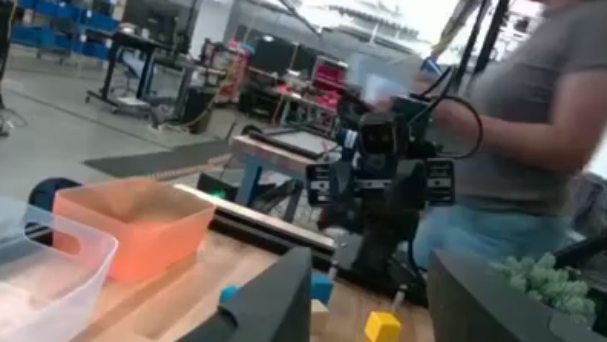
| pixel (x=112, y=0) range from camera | 5368 mm |
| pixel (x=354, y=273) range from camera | 740 mm |
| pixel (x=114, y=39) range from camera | 5434 mm |
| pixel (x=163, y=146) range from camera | 4772 mm |
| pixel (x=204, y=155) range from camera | 4869 mm |
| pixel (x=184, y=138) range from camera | 5289 mm |
